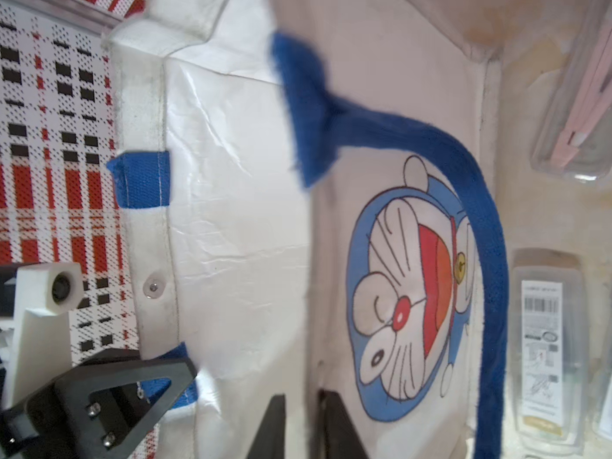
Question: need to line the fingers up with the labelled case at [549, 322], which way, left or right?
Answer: right

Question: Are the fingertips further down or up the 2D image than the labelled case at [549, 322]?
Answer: down

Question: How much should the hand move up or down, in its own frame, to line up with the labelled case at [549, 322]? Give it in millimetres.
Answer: 64 millimetres down

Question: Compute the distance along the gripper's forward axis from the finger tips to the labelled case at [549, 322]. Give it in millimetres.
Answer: ~123 millimetres

